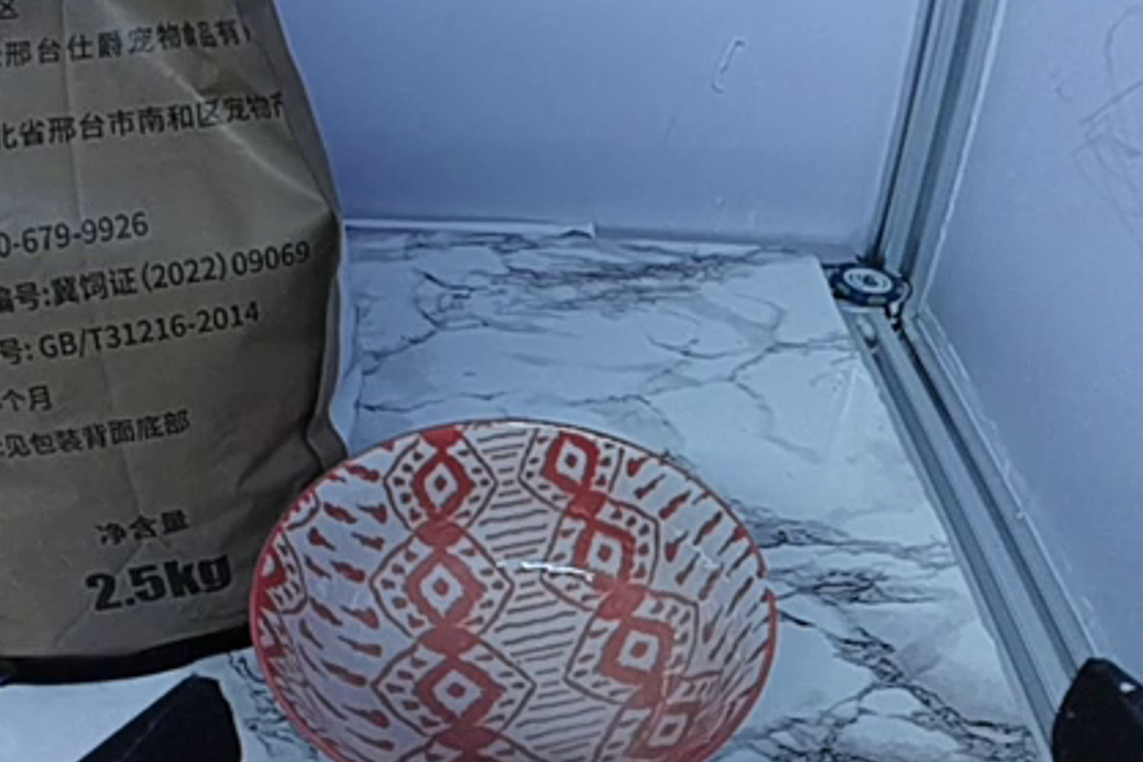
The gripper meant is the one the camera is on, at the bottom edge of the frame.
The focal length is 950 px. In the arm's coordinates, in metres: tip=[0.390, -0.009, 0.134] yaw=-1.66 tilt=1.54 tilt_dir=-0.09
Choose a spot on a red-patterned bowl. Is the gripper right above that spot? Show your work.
Red-patterned bowl: pixel (513, 620)
Going straight down, the gripper lands: below the image
Gap right in the image ≈ -0.024 m
Gap up in the image ≈ 0.113 m
Image right, in the arm's axes = (cos(yaw), sin(yaw)) = (cos(-1.66), sin(-1.66)) = (-0.089, -0.996)
Image up, in the arm's axes = (-sin(yaw), cos(yaw)) = (0.996, -0.089)
Move = gap right × image right + gap up × image up = -0.024 × (-0.089, -0.996) + 0.113 × (0.996, -0.089) = (0.115, 0.014) m
New position = tip + move = (0.390, -0.009) + (0.115, 0.014) = (0.505, 0.005) m
Length of the move = √(0.115² + 0.014²) = 0.116 m
Lined up (within 0.02 m)? 0.116 ≥ 0.02, so no
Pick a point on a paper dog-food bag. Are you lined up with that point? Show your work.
Paper dog-food bag: pixel (64, 190)
Going straight down, the gripper lands: below the image
Gap right in the image ≈ -0.119 m
Gap up in the image ≈ 0.097 m
Image right, in the arm's axes = (cos(yaw), sin(yaw)) = (cos(-1.66), sin(-1.66)) = (-0.089, -0.996)
Image up, in the arm's axes = (-sin(yaw), cos(yaw)) = (0.996, -0.089)
Move = gap right × image right + gap up × image up = -0.119 × (-0.089, -0.996) + 0.097 × (0.996, -0.089) = (0.107, 0.110) m
New position = tip + move = (0.390, -0.009) + (0.107, 0.110) = (0.497, 0.101) m
Length of the move = √(0.107² + 0.110²) = 0.153 m
Lined up (within 0.02 m)? 0.153 ≥ 0.02, so no
